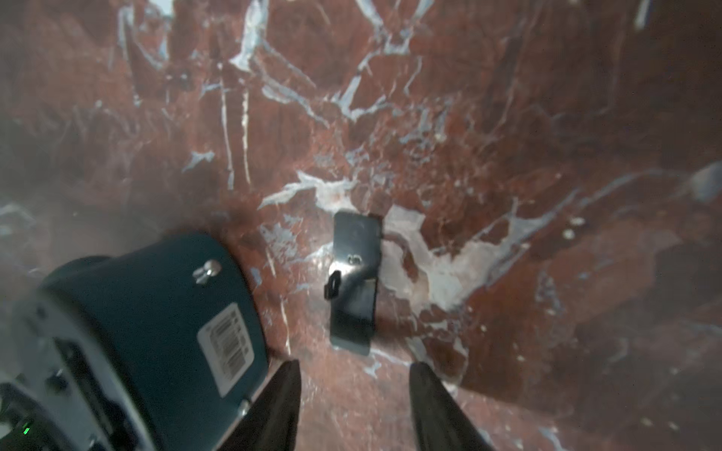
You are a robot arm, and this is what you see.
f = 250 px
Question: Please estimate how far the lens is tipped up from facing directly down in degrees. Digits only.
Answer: 26

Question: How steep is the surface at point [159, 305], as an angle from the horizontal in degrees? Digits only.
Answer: 90

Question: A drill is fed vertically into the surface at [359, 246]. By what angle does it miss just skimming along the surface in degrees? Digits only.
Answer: 90

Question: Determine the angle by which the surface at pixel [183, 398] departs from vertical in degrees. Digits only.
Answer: 2

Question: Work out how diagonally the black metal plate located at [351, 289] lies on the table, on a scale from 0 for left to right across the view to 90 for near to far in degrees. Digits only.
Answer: 86

